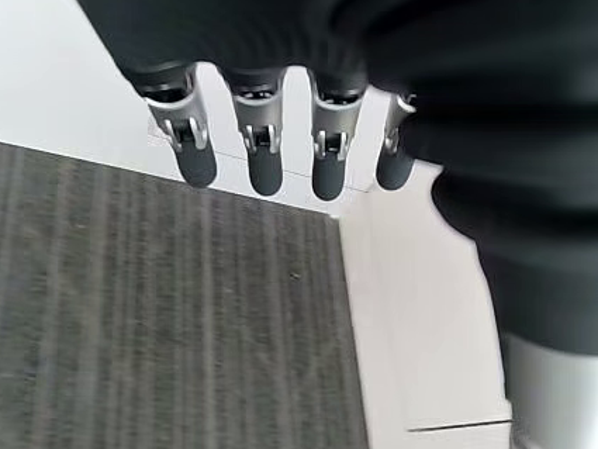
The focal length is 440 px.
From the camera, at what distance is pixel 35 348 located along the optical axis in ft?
1.78

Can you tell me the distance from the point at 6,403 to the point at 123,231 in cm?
26.2

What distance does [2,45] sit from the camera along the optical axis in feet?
1.74

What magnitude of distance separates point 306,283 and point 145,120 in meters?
0.35

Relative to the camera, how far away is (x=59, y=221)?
633 millimetres

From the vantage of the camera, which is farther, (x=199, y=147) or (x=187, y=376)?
(x=187, y=376)

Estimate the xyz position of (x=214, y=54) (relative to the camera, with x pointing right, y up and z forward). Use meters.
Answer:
(-0.015, 0.031, 0.088)

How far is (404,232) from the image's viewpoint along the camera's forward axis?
706 mm

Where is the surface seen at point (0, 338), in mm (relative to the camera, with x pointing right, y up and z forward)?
(-350, -136, 533)

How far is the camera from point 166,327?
0.62 meters

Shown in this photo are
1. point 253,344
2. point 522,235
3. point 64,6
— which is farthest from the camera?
point 253,344

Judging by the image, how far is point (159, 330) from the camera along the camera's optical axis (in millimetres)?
616

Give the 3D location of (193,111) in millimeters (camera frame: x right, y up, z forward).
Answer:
(-34, 35, 150)

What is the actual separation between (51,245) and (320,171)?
1.800 ft

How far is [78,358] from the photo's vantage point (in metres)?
0.56

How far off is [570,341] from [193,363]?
2.013 feet

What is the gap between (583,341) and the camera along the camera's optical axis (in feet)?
0.18

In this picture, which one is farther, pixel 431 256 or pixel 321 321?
pixel 321 321

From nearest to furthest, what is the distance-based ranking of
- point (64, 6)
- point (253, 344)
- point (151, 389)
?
1. point (64, 6)
2. point (151, 389)
3. point (253, 344)

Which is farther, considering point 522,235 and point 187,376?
point 187,376

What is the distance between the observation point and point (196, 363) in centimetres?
61.4

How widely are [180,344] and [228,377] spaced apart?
8.3cm
